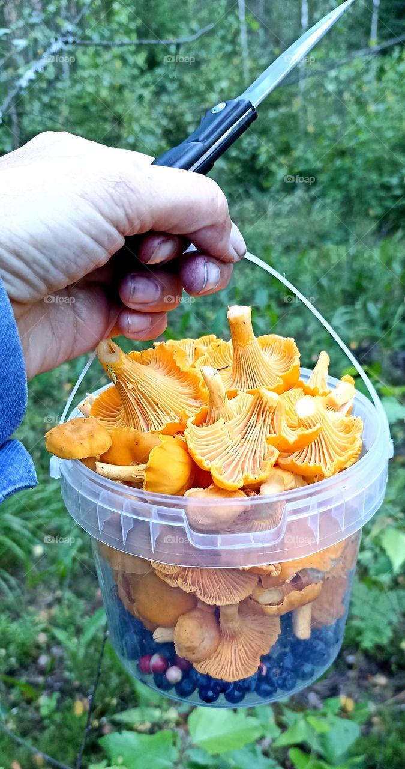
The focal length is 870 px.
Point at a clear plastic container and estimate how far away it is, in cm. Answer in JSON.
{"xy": [232, 571], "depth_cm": 34.7}
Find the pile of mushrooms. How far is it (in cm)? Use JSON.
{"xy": [221, 463], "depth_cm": 33.5}
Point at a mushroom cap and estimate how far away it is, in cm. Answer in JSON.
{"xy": [151, 389], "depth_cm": 37.1}
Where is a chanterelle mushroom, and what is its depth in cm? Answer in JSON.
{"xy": [235, 440], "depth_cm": 34.9}
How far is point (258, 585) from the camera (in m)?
0.35
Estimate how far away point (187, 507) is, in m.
0.33
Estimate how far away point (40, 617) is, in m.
0.55
